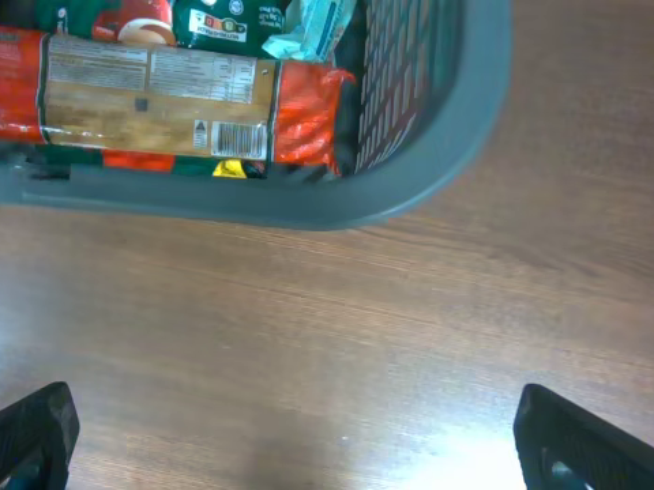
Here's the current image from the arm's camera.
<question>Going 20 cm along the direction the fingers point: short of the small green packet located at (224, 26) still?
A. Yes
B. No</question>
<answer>A.</answer>
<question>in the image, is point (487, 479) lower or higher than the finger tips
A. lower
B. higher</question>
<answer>A.</answer>
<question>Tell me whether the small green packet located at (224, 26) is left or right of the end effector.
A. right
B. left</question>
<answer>B.</answer>
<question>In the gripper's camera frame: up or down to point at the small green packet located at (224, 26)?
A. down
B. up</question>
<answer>B.</answer>
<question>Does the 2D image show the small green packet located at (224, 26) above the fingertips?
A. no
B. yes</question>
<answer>B.</answer>
